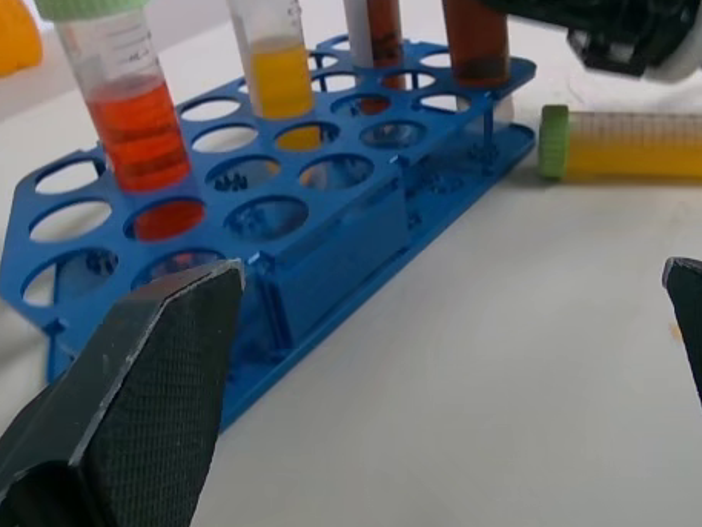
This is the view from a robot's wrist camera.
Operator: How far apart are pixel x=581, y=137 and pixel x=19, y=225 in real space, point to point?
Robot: 0.231 metres.
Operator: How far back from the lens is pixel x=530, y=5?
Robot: 0.234 metres.
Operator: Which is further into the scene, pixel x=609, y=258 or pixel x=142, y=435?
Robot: Pixel x=609, y=258.
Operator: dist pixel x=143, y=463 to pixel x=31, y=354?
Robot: 0.192 metres.
